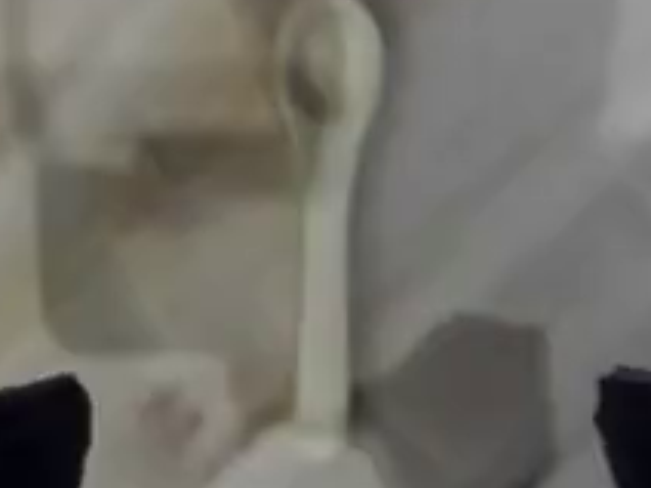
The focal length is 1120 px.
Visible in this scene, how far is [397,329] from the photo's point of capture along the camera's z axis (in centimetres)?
27.9

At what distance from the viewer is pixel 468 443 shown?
0.283 metres

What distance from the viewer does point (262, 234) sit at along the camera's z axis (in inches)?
10.85

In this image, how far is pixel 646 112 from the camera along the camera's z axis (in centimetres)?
26.7

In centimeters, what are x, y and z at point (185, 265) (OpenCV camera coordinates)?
(-3.4, 0.6, 27.8)

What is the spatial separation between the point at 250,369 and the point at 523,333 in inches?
2.71

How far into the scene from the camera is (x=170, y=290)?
0.279 meters

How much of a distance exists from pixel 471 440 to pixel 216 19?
0.121 metres

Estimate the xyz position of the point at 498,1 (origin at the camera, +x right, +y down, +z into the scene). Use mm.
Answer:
(40, -56, 264)

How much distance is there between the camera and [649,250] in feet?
0.895

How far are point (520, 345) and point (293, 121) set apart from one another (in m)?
0.079

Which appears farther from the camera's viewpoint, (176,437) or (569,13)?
(176,437)

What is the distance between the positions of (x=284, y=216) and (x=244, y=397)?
4.8cm

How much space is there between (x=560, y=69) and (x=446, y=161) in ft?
0.111

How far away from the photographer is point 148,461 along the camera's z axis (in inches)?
11.29

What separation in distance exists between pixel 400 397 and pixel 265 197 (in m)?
0.061

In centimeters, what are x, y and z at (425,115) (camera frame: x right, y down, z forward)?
(2.4, -3.0, 26.9)

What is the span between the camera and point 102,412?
0.935 feet

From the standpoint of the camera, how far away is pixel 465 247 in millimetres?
274
